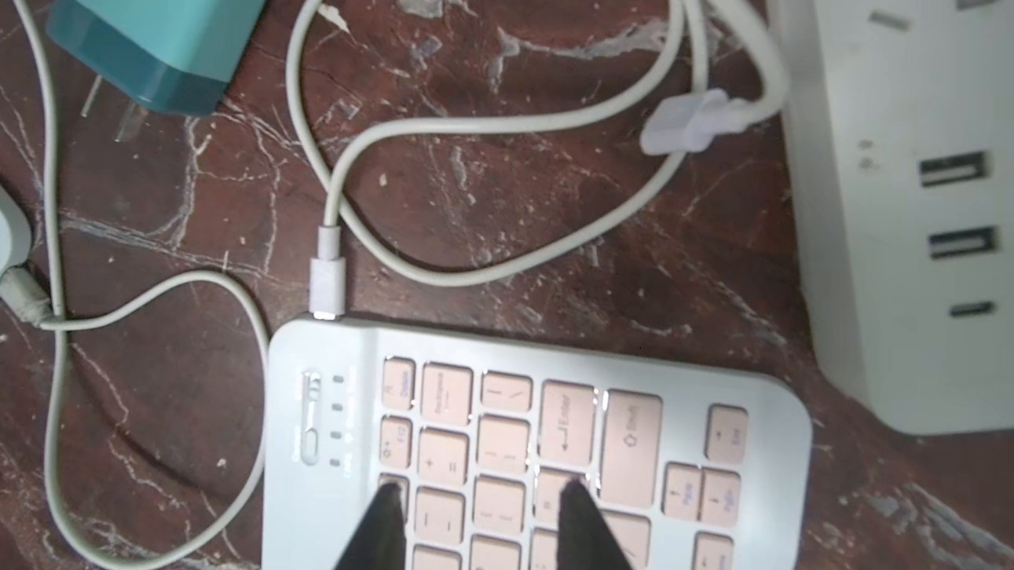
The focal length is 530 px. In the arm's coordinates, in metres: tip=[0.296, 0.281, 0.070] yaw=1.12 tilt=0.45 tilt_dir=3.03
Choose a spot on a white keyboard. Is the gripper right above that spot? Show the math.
White keyboard: pixel (471, 419)
Spot straight below the gripper: (509, 397)
Offset right in the image ≈ -0.011 m
Offset up in the image ≈ -0.007 m
Image right, in the arm's axes = (cos(yaw), sin(yaw)) = (cos(1.12), sin(1.12)) = (0.436, 0.900)
Image up, in the arm's axes = (-sin(yaw), cos(yaw)) = (-0.900, 0.436)
Move = offset right × image right + offset up × image up = -0.011 × (0.436, 0.900) + (-0.007) × (-0.900, 0.436) = (0.002, -0.013) m
Target = tip + move = (0.296, 0.281) + (0.002, -0.013) = (0.298, 0.268) m
Length of the move = √(0.002² + (-0.013)²) = 0.013 m
Lined up (within 0.02 m)? 0.013 < 0.02, so yes
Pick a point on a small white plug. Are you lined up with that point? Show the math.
Small white plug: pixel (671, 134)
Spot straight below the gripper: (509, 397)
Offset right in the image ≈ 0.038 m
Offset up in the image ≈ 0.066 m
Image right, in the arm's axes = (cos(yaw), sin(yaw)) = (cos(1.12), sin(1.12)) = (0.436, 0.900)
Image up, in the arm's axes = (-sin(yaw), cos(yaw)) = (-0.900, 0.436)
Move = offset right × image right + offset up × image up = 0.038 × (0.436, 0.900) + 0.066 × (-0.900, 0.436) = (-0.043, 0.063) m
Target = tip + move = (0.296, 0.281) + (-0.043, 0.063) = (0.253, 0.344) m
Length of the move = √((-0.043)² + 0.063²) = 0.076 m
Lined up (within 0.02 m)? 0.076 ≥ 0.02, so no
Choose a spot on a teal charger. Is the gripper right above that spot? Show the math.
Teal charger: pixel (157, 7)
Spot straight below the gripper: (509, 397)
Offset right in the image ≈ -0.089 m
Offset up in the image ≈ 0.096 m
Image right, in the arm's axes = (cos(yaw), sin(yaw)) = (cos(1.12), sin(1.12)) = (0.436, 0.900)
Image up, in the arm's axes = (-sin(yaw), cos(yaw)) = (-0.900, 0.436)
Move = offset right × image right + offset up × image up = -0.089 × (0.436, 0.900) + 0.096 × (-0.900, 0.436) = (-0.125, -0.038) m
Target = tip + move = (0.296, 0.281) + (-0.125, -0.038) = (0.171, 0.243) m
Length of the move = √((-0.125)² + (-0.038)²) = 0.131 m
Lined up (within 0.02 m)? 0.131 ≥ 0.02, so no
